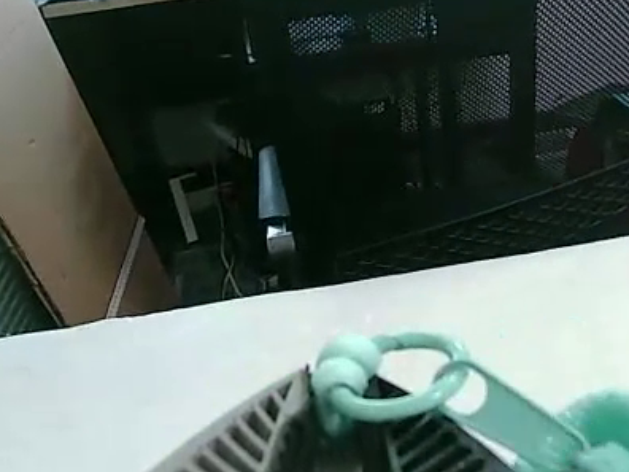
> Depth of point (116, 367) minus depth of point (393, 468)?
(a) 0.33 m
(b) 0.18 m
a
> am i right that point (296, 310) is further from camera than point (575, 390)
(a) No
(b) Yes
b
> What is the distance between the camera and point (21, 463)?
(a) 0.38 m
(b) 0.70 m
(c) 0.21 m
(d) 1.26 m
a
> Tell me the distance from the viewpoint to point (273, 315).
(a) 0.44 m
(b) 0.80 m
a
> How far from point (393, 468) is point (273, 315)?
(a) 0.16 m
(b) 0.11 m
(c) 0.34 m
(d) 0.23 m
c
